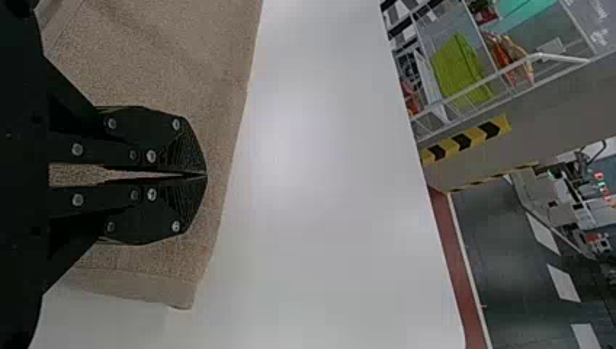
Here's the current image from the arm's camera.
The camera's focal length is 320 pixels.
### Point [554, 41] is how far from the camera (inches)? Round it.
77 in or so.

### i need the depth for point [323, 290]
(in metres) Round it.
Approximately 0.33 m.

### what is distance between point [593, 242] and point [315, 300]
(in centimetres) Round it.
My estimate is 1409 cm.

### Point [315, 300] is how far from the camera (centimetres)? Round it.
That's 31 cm.

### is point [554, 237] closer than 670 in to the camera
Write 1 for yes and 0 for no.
1

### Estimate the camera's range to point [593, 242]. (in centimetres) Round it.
It's roughly 1053 cm from the lens.

